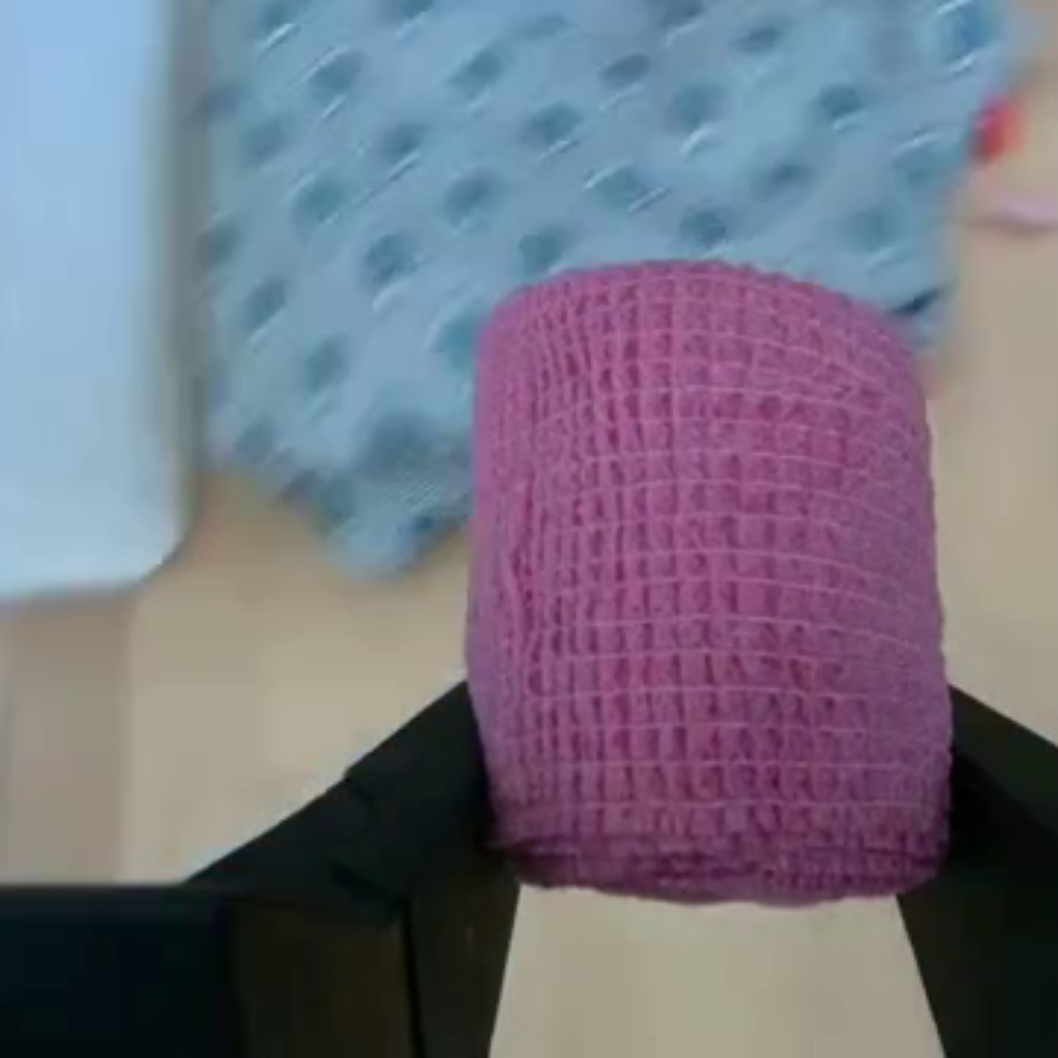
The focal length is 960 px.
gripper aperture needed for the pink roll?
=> Approx. 44 mm
